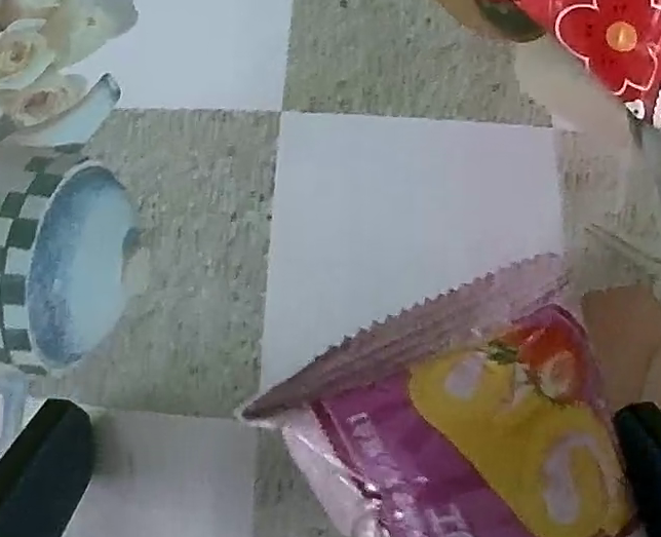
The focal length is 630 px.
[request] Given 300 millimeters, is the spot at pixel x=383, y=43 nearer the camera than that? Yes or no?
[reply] Yes
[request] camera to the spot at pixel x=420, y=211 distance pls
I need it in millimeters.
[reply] That's 130 millimeters.
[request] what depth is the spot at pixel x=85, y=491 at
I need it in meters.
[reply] The spot at pixel x=85, y=491 sits about 0.113 meters away.
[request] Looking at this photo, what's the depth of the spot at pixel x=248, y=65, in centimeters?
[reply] Estimated at 14.0 centimeters.
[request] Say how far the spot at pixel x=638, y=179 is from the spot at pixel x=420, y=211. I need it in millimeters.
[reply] Around 53 millimeters, point to point.
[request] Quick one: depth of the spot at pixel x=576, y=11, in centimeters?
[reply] About 12.5 centimeters from the camera.
